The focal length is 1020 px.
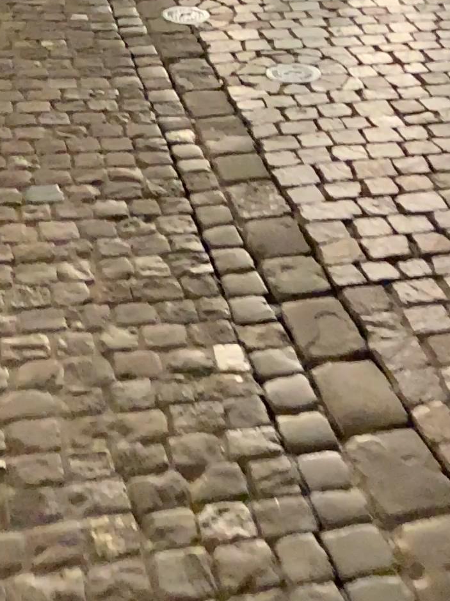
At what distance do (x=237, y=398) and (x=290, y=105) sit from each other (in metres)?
1.56

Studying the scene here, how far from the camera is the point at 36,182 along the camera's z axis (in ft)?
9.17

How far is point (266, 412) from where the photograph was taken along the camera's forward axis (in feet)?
6.47

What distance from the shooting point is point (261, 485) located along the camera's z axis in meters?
1.80

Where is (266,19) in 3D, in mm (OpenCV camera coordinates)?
(164, -1104, 4064)

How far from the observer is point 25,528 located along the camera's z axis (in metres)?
1.68

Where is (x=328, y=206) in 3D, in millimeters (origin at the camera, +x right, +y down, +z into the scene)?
(276, -249, 2717)

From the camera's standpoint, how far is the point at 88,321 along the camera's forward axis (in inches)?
87.2

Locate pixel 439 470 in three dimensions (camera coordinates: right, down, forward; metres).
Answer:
(0.39, 0.31, 1.83)

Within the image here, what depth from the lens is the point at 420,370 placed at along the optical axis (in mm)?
2094

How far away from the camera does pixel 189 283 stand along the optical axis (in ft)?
7.79

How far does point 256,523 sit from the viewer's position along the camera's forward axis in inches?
67.5

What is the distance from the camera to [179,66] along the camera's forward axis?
3595 mm
